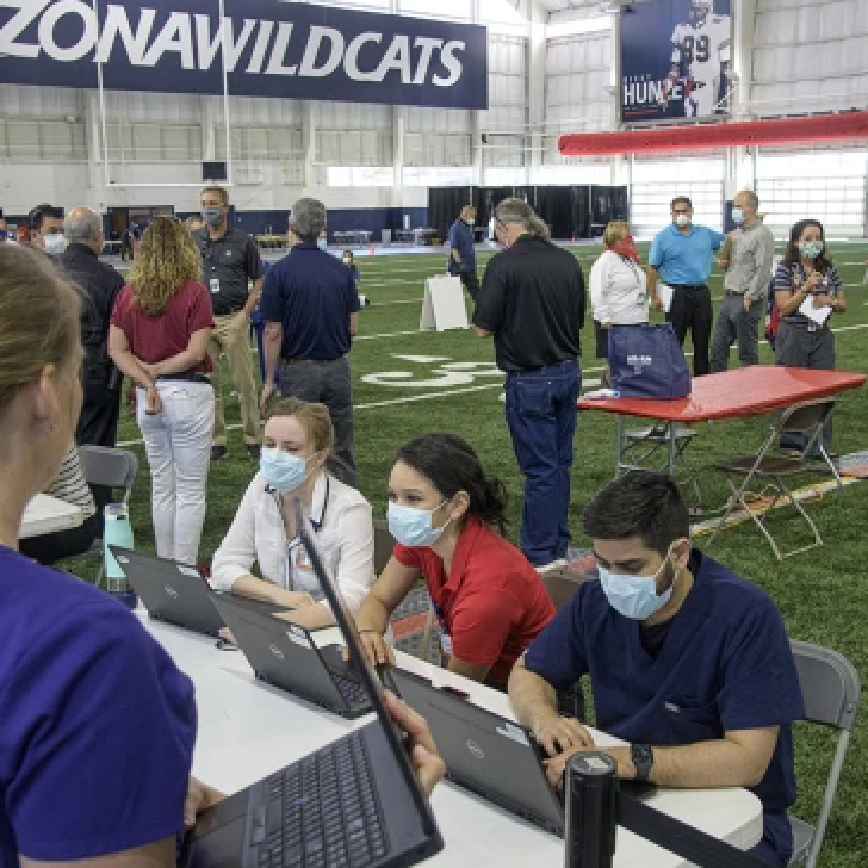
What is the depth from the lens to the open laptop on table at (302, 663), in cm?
270.3
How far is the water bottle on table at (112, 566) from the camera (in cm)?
376.2
